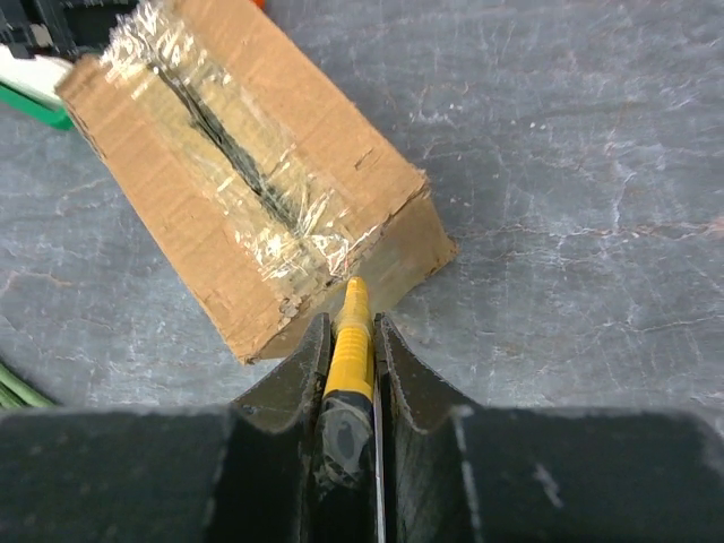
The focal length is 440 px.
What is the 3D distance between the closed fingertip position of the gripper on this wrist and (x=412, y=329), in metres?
0.168

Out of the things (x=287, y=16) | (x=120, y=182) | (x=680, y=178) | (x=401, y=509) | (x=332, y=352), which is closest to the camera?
(x=401, y=509)

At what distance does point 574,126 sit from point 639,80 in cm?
5.2

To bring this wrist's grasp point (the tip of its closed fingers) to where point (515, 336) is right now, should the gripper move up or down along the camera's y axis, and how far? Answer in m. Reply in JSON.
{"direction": "down", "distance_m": 0.024}

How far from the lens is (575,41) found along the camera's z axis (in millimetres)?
317

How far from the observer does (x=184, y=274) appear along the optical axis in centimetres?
21.2

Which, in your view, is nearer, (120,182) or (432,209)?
(432,209)

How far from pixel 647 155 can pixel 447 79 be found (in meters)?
0.151

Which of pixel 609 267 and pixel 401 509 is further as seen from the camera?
pixel 609 267

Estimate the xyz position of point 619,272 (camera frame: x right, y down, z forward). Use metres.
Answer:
(0.166, 0.000, 0.282)

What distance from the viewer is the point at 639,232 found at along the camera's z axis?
0.282 m

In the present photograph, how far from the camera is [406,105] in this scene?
0.345 meters

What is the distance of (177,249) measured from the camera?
0.216 m

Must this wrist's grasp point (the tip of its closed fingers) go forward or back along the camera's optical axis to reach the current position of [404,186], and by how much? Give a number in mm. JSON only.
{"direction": "forward", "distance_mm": 39}

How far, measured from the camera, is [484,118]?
0.325 metres

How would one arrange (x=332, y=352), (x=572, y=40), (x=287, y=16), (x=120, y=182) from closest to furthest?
1. (x=332, y=352)
2. (x=120, y=182)
3. (x=572, y=40)
4. (x=287, y=16)

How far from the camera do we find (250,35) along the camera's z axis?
229mm

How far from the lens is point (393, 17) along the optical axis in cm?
36.3

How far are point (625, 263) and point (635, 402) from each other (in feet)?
0.283

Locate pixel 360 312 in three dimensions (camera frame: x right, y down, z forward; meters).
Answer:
(0.000, 0.013, 0.142)

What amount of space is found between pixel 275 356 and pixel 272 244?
0.169 feet

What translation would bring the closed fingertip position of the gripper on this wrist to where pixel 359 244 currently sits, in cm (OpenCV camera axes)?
(0.2, -3.0, 3.8)

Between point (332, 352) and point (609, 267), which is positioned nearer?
point (332, 352)

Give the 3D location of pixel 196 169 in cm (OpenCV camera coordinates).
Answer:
(-8.3, -5.2, 22.3)

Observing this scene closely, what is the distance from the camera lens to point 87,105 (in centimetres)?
24.9

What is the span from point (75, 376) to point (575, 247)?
1.372ft

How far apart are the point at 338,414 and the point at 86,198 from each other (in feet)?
1.415
